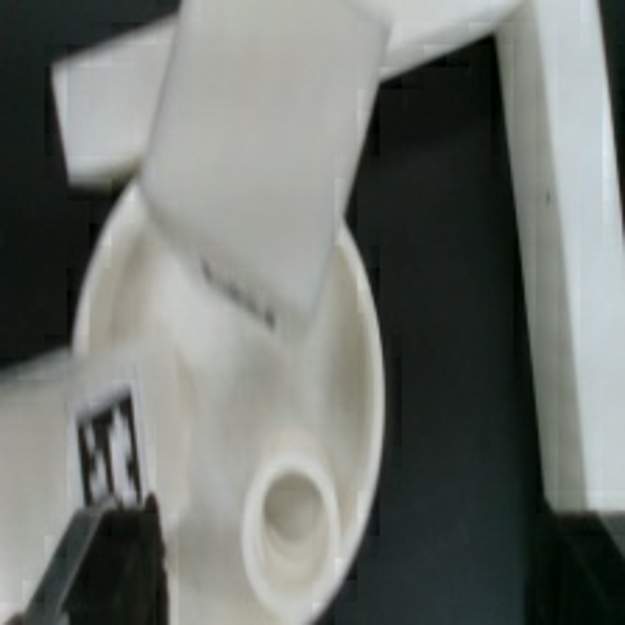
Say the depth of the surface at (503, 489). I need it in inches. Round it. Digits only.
7

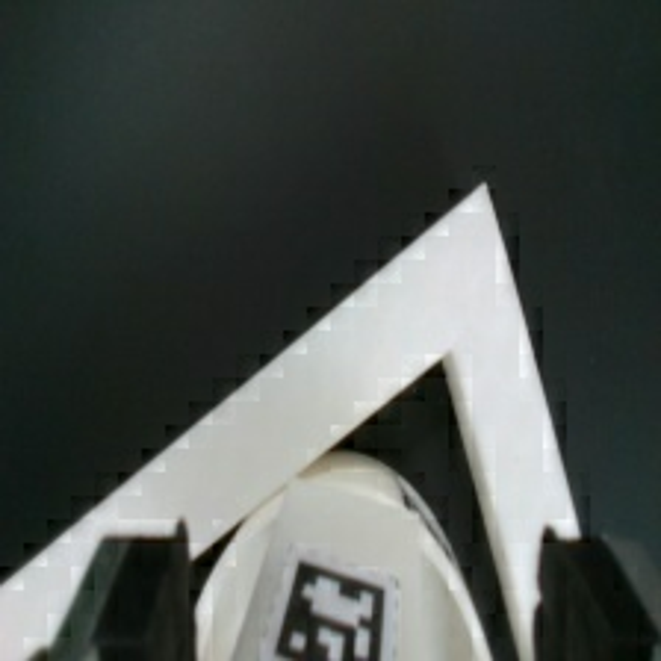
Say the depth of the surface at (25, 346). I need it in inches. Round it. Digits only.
7

